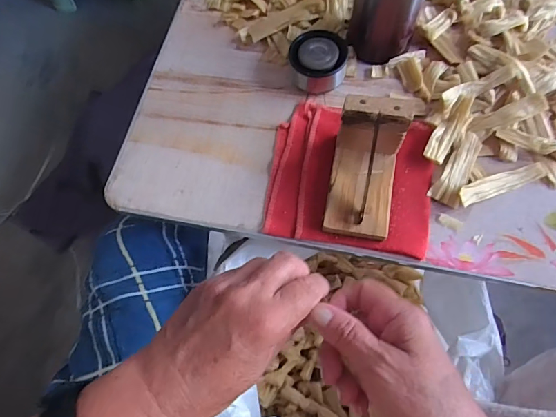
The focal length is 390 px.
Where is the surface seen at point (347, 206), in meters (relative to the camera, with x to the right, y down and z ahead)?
(0.067, -0.002, 0.376)

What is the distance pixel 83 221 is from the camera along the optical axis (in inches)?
35.88

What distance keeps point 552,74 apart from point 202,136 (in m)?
0.389

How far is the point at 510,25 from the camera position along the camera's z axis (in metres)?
0.446

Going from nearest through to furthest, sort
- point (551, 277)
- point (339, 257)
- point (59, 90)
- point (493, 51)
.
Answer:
point (551, 277)
point (493, 51)
point (339, 257)
point (59, 90)

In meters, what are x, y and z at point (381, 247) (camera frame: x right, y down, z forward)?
(0.099, 0.037, 0.375)

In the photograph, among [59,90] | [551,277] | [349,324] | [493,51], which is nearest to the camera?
[349,324]

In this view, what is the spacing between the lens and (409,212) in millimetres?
386

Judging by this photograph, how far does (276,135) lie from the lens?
1.433ft

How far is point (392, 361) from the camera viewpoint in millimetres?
225

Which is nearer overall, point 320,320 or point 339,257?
point 320,320

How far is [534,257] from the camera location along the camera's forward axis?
37.0 cm

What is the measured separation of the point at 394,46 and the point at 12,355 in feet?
3.086

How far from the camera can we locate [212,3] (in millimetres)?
521

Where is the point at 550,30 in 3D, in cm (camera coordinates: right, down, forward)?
(32.7, -21.3, 47.0)

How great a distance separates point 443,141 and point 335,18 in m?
0.203

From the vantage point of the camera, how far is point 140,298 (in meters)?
0.432

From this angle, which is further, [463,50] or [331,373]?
[463,50]

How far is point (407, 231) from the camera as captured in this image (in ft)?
1.238

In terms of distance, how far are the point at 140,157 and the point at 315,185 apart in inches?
7.78

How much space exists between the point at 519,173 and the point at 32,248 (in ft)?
3.257

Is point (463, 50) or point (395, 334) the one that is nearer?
point (395, 334)
